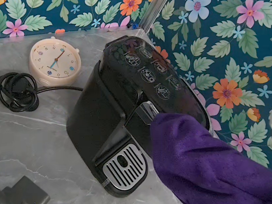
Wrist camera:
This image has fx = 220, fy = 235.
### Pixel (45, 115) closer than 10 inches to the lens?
no

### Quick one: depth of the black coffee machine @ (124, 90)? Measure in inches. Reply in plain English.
The distance between the lens and the black coffee machine @ (124, 90) is 12.6 inches.

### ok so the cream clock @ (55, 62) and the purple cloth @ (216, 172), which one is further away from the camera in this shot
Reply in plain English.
Between the cream clock @ (55, 62) and the purple cloth @ (216, 172), the greater distance from the camera belongs to the cream clock.

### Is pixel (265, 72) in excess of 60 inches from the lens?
no

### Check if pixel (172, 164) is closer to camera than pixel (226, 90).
yes

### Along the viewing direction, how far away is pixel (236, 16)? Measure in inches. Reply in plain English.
The depth of pixel (236, 16) is 25.1 inches.

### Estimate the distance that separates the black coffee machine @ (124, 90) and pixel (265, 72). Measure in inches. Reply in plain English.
Measured point to point, the black coffee machine @ (124, 90) and pixel (265, 72) are 18.6 inches apart.

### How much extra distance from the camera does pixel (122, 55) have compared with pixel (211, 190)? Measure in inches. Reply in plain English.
The depth of pixel (122, 55) minus the depth of pixel (211, 190) comes out to 4.4 inches.

